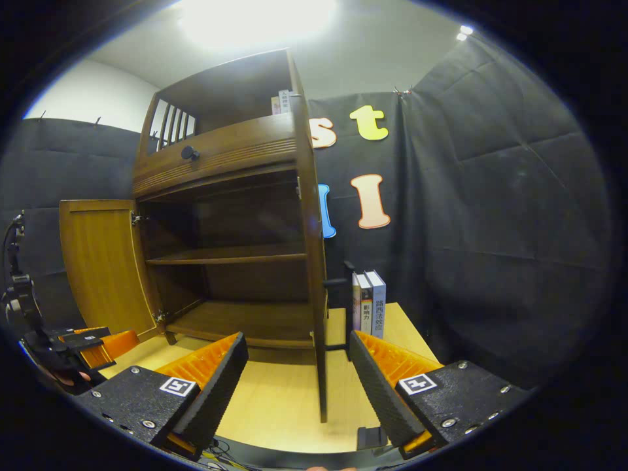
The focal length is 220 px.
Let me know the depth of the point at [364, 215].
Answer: around 105.2 centimetres
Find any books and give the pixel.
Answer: [368, 304]
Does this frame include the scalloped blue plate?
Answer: no
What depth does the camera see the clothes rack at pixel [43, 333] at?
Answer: I don't see any clothes rack in this image.
